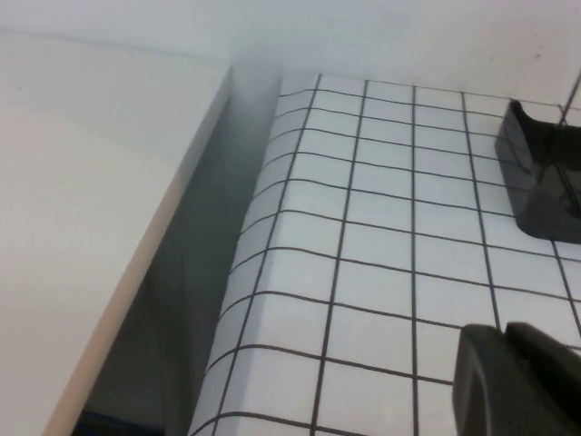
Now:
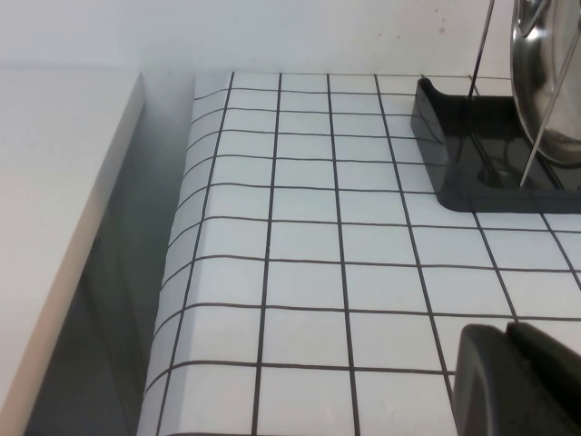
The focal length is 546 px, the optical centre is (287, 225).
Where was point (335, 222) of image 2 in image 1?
[409, 231]
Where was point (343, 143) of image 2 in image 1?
[423, 155]
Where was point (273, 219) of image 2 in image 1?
[347, 220]
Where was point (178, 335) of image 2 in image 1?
[247, 318]
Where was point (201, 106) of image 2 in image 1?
[286, 103]
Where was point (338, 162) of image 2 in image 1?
[416, 173]
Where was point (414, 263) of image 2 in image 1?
[487, 283]
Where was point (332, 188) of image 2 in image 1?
[409, 198]
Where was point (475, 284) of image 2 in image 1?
[548, 313]
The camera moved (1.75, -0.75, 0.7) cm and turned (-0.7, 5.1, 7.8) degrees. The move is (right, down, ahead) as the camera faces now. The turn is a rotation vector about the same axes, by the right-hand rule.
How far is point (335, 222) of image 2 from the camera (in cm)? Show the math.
Match in image 1: (409, 231)
Lens distortion: small
Corrected for the turn = (409, 231) rotated by (0.7, -5.1, -7.8) degrees = (358, 211)
Disparity in x = 358 - 335 = 23 px
Pixels from centre = 358 - 287 = 71 px
Depth = (focal length * move right - pixels from centre * move ahead) / disparity = (546 * 1.75 - 71 * 0.7) / 23 = (955.5 - 49.7) / 23 = 905.8 / 23 = 39.4 cm
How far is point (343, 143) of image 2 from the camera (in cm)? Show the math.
Match in image 1: (423, 155)
Lens distortion: small
Corrected for the turn = (423, 155) rotated by (0.7, -5.1, -7.8) degrees = (362, 135)
Disparity in x = 362 - 343 = 19 px
Pixels from centre = 362 - 287 = 75 px
Depth = (focal length * move right - pixels from centre * move ahead) / disparity = (546 * 1.75 - 75 * 0.7) / 19 = (955.5 - 52.5) / 19 = 903 / 19 = 47.5 cm
